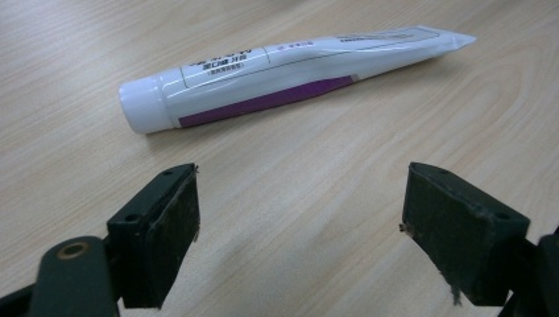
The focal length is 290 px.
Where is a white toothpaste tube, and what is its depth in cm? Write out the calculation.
Position in the image: (255, 79)
Endpoints: (124, 110), (456, 33)
Span in pixels = √((456 - 124)² + (110 - 33)²) = 341 px
Physical span ≈ 19.0 cm
Distance from the camera = focal length × physical span / span in pixels = 290 × 19.0 / 341 = 16.2 cm
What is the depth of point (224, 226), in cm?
13.1
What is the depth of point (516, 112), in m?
0.165
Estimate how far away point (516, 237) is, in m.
0.061
